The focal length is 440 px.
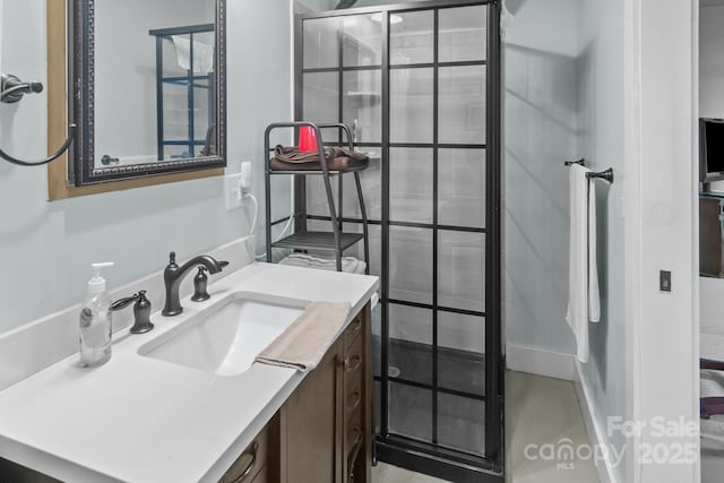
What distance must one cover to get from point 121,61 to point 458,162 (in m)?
1.27

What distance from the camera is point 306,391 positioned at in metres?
1.06

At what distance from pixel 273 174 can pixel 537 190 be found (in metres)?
1.61

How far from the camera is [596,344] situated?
2.10m

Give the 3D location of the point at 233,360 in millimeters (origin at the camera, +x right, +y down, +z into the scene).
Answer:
(-386, 357, 1334)

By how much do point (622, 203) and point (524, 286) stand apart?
4.16 feet

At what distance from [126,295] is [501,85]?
1.67 meters

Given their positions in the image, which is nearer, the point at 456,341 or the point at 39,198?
the point at 39,198

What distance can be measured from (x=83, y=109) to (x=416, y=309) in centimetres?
147

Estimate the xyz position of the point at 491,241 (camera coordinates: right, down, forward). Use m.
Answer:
(0.54, 0.00, 1.85)

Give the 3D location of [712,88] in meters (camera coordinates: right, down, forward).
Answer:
(2.07, -0.90, 2.63)

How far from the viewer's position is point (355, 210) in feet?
6.81

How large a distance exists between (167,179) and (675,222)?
1504 millimetres

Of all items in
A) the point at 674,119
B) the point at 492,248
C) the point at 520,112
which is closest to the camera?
the point at 674,119

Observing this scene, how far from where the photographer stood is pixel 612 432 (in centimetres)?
174

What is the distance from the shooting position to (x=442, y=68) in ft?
6.07

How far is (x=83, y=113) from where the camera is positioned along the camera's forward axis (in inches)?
40.5

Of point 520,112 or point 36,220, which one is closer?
point 36,220

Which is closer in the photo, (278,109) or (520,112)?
(278,109)

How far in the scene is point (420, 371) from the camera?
6.59 feet

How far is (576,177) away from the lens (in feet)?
6.46

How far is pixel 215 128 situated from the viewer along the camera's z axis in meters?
1.52

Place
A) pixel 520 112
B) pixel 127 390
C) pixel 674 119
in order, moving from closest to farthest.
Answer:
pixel 127 390 → pixel 674 119 → pixel 520 112
